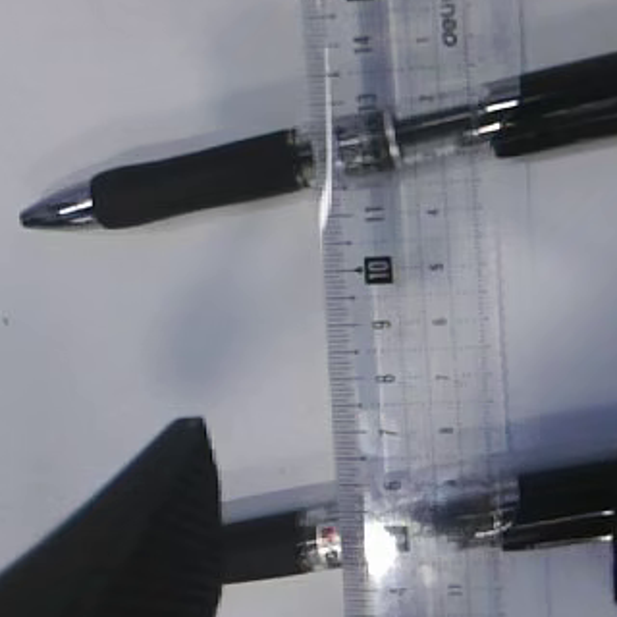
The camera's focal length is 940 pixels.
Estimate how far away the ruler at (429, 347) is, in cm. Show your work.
Real size ≈ 3.3 cm
Endpoints: (328, 351), (499, 345)
Apparent size = √((499 - 328)² + (351 - 345)²) = 171 px
Depth = focal length × real size / apparent size = 940 × 3.3 / 171 = 18.1 cm
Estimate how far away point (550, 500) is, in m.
0.17
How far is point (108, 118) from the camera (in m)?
0.18
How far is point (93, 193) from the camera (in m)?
0.17
